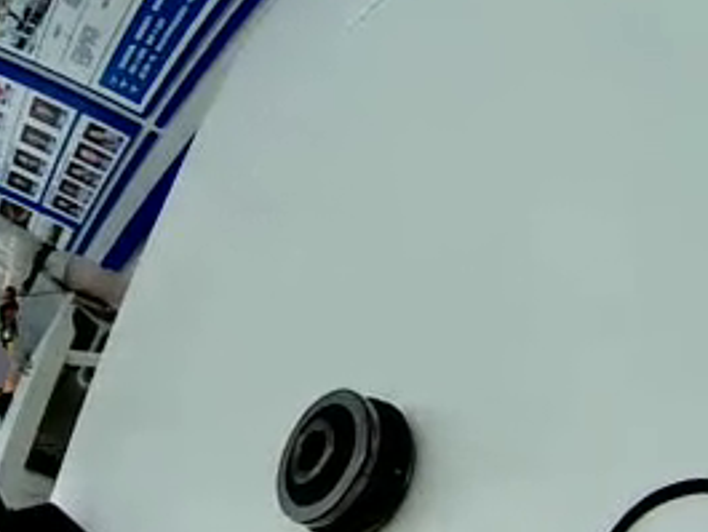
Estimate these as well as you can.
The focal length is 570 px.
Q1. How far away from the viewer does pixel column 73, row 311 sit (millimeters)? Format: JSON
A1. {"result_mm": 1921}

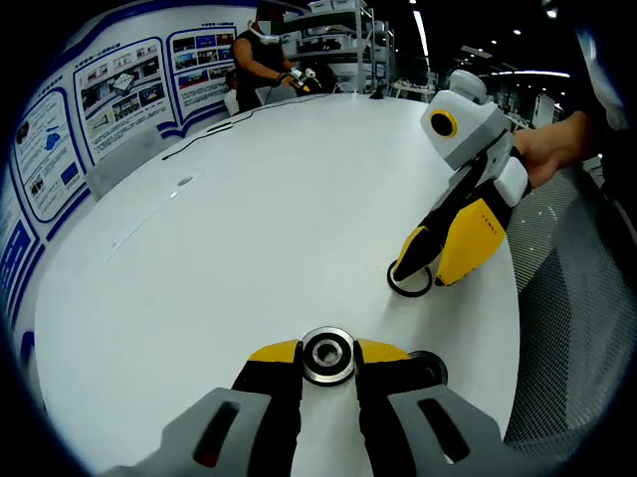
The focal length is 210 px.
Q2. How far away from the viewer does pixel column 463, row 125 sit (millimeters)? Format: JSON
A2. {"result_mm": 126}

